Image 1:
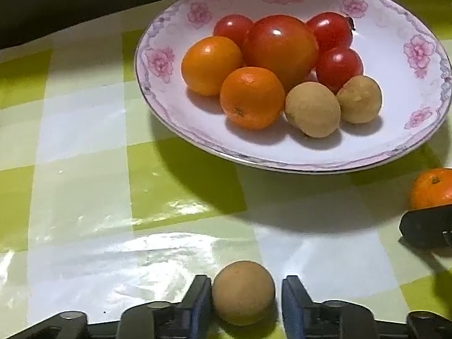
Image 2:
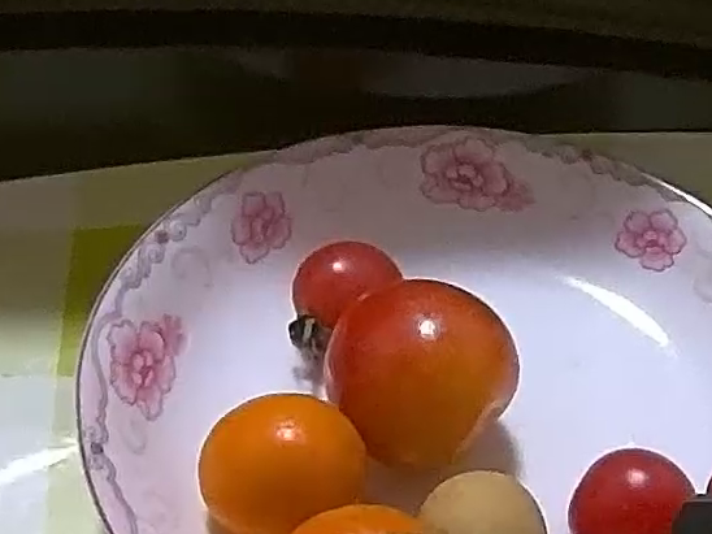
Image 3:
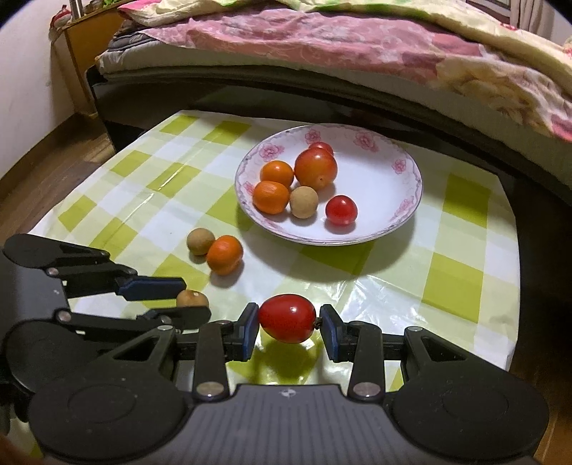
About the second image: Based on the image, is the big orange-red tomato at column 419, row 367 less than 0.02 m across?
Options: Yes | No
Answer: No
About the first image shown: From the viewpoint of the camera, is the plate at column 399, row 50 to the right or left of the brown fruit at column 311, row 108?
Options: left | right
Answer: right
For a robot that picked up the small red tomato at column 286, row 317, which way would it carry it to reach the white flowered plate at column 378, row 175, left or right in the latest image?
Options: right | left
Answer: right
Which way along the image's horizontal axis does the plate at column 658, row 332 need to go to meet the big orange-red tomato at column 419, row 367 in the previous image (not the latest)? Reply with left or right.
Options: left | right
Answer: left
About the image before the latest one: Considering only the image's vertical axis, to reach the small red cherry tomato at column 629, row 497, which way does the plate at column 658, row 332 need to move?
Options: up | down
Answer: down
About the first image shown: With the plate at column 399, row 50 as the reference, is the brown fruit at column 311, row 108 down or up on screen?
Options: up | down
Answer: down
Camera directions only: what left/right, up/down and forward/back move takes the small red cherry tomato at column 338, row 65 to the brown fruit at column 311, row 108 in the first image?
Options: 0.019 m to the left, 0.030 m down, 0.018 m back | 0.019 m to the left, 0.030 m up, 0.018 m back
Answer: 0.019 m to the left, 0.030 m down, 0.018 m back
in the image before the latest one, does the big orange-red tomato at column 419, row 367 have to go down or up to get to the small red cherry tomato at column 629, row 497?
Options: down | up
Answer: down
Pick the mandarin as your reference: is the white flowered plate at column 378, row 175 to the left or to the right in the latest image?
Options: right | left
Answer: right
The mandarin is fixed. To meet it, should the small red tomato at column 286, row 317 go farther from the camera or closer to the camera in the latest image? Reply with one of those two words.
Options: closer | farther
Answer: farther
